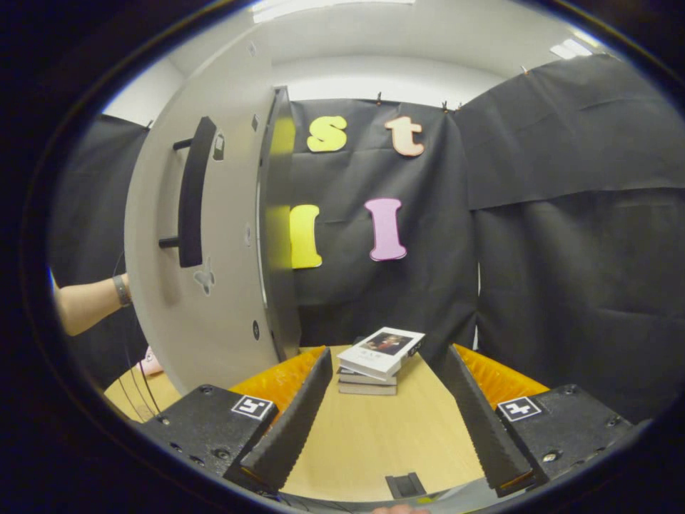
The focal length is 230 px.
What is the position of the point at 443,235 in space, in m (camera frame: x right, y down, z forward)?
(0.518, -0.127, 1.096)

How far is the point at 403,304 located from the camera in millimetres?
1105

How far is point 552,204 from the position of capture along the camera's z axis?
550mm

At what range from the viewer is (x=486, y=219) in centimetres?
95.1

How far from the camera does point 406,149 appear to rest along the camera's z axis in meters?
1.090

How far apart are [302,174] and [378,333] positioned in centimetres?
91.1

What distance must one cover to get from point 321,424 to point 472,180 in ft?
4.420

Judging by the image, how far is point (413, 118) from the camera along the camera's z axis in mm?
1092

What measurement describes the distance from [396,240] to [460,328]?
67.2 centimetres

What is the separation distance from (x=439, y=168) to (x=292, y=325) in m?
1.133

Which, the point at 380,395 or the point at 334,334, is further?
the point at 334,334

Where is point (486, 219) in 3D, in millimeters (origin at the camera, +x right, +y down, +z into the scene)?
(698, -218, 946)

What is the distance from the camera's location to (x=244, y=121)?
12.67 inches

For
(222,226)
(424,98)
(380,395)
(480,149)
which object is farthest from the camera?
(424,98)

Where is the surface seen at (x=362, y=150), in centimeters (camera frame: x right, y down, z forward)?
(8.0, -64.2, 110.4)

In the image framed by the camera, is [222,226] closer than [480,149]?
Yes

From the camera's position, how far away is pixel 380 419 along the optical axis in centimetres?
47.8

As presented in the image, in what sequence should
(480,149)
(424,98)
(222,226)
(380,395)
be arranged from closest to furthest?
(222,226) < (380,395) < (480,149) < (424,98)

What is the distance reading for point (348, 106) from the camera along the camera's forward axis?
110.0cm

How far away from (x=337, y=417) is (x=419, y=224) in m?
1.030

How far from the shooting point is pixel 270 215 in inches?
21.17

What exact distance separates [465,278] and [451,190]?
0.551 meters

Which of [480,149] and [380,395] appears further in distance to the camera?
[480,149]
